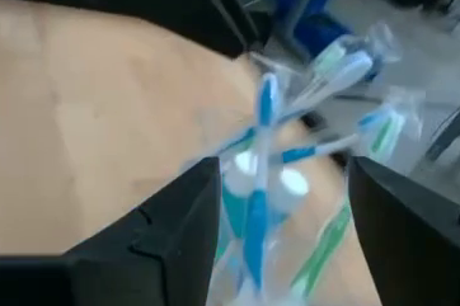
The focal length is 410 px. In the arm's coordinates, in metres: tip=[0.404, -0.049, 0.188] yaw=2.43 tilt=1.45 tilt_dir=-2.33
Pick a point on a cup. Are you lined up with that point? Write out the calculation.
Cup: at (282, 193)
Where the gripper would land if it went straight down: below the image
Offset right in the image ≈ 0.052 m
Offset up in the image ≈ 0.116 m
Image right, in the arm's axes = (cos(yaw), sin(yaw)) = (cos(2.43), sin(2.43)) = (-0.757, 0.653)
Image up, in the arm's axes = (-sin(yaw), cos(yaw)) = (-0.653, -0.757)
Move = offset right × image right + offset up × image up = 0.052 × (-0.757, 0.653) + 0.116 × (-0.653, -0.757) = (-0.115, -0.054) m
Goal = tip + move = (0.404, -0.049) + (-0.115, -0.054) = (0.289, -0.103) m
Length of the move = √((-0.115)² + (-0.054)²) = 0.127 m
Lined up (within 0.02 m)? 0.127 ≥ 0.02, so no
